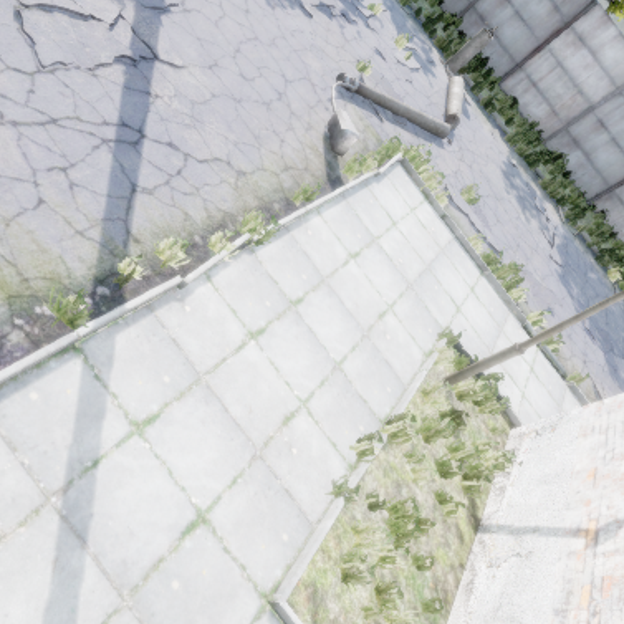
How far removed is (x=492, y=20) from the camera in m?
21.4

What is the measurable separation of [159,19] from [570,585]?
30.3 ft

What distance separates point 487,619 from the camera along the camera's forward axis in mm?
6050

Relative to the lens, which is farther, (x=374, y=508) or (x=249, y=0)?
(x=249, y=0)

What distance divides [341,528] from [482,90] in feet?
59.3

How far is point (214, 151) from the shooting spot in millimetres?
7542

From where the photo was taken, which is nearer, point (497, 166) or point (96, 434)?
point (96, 434)

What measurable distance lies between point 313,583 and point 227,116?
21.6 ft

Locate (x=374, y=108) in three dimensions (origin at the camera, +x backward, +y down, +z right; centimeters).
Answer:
(-1227, -452, 129)

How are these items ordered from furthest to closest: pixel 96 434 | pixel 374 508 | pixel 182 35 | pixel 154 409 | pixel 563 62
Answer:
pixel 563 62 → pixel 182 35 → pixel 374 508 → pixel 154 409 → pixel 96 434

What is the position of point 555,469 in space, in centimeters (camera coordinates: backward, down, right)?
(-785, 220, 329)

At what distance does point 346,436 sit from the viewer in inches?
262

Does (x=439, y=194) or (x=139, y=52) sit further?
(x=439, y=194)

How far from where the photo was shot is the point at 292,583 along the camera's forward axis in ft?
16.2

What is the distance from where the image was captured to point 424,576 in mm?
6449

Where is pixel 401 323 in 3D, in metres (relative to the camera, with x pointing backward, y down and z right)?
(-8.81, 0.20, 1.36)

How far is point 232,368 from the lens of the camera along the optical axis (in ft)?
19.3

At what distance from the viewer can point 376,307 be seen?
8.54 meters

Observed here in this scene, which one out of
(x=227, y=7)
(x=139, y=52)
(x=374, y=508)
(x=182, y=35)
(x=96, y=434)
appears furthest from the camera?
(x=227, y=7)

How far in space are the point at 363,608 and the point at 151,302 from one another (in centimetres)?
390

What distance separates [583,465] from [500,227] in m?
8.02

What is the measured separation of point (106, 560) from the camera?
13.1 ft

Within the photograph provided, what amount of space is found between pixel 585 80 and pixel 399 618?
2109 cm
